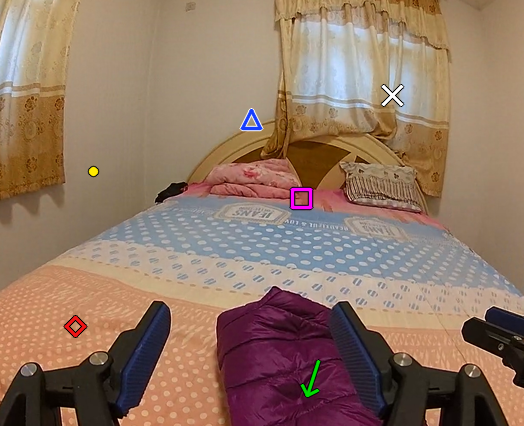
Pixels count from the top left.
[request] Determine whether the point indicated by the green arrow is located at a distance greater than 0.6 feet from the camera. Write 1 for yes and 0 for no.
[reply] 1
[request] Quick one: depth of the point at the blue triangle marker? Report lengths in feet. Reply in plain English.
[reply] Maybe 6.6 feet.
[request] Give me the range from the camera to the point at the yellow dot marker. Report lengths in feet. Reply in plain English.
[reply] It's roughly 5.3 feet from the lens.
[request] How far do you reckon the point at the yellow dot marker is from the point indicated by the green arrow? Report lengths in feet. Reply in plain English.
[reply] I get 6.3 feet.
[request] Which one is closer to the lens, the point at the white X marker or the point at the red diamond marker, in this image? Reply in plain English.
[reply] the point at the red diamond marker
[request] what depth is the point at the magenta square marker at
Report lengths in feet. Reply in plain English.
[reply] 5.5 feet or so.
